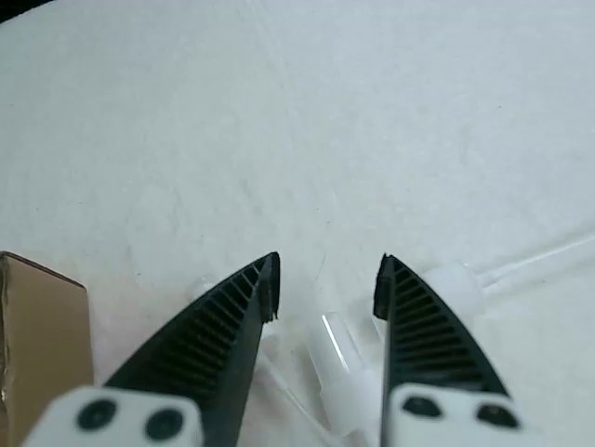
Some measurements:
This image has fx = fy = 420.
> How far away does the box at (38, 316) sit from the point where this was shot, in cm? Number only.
16.6
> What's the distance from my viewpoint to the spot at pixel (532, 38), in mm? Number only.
245
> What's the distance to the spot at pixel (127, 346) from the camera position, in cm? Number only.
20.0
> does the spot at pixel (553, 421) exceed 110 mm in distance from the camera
Yes
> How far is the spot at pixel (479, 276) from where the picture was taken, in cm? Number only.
18.8
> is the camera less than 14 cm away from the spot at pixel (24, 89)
No
